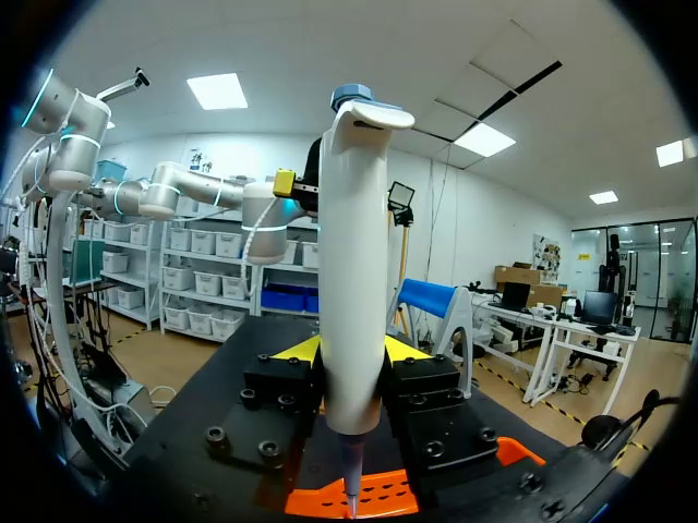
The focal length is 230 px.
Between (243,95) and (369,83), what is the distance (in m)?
1.275

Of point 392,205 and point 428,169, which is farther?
point 428,169

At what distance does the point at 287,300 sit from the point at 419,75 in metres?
2.324

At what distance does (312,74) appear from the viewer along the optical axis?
1.545 metres

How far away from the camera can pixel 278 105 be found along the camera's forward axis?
79.16 inches

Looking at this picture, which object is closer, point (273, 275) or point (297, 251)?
point (297, 251)

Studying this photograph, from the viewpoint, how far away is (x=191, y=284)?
2.143 meters

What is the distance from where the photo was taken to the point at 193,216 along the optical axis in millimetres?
1943

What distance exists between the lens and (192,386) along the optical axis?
1.115 ft

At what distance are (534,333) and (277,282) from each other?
3777 mm

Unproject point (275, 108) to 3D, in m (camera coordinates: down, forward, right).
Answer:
(-1.620, 2.057, -0.866)

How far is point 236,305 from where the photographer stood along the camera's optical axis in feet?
6.672

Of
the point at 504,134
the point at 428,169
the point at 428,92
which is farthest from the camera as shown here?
the point at 428,169

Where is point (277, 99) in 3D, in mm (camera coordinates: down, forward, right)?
(-1622, 1903, -796)

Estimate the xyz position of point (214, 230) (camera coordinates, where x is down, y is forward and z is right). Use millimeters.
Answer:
(-296, 2379, -1668)

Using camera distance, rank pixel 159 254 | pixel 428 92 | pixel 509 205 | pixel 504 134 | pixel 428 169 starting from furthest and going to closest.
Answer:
pixel 509 205 → pixel 428 169 → pixel 159 254 → pixel 504 134 → pixel 428 92

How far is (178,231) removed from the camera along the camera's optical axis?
1925 mm

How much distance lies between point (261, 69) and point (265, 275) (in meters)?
2.146

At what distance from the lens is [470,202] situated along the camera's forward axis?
312.8 cm

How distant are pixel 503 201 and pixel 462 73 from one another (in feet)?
8.819

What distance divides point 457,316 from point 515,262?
391.0 cm

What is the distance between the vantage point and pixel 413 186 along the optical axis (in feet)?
9.626
